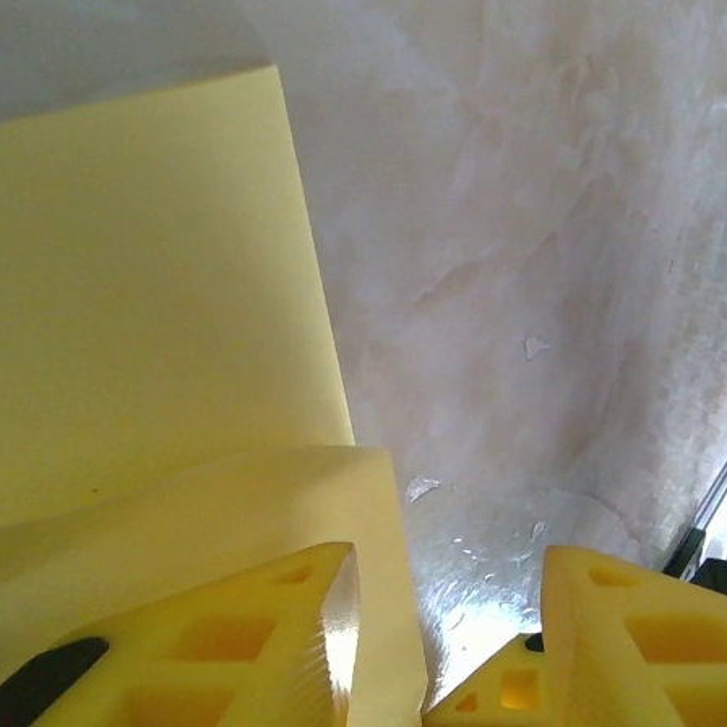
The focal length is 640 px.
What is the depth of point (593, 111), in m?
0.167
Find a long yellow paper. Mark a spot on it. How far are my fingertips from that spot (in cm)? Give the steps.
Where the fingertips would meet: at (450, 576), depth ≈ 9.4 cm
Long yellow paper: at (137, 336), depth ≈ 7.9 cm
Forward = object depth - fingertip depth = 7.9 - 9.4 = -1.5 cm
Right of the fingertips ≈ -3.9 cm
Down from the fingertips ≈ -3.5 cm
Total distance = sqrt(forward^2 + right^2 + down^2) = sqrt((-1.5)^2 + (-3.9)^2 + (-3.5)^2) = 5.5 cm
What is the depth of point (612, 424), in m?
0.250
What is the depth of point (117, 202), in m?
0.073
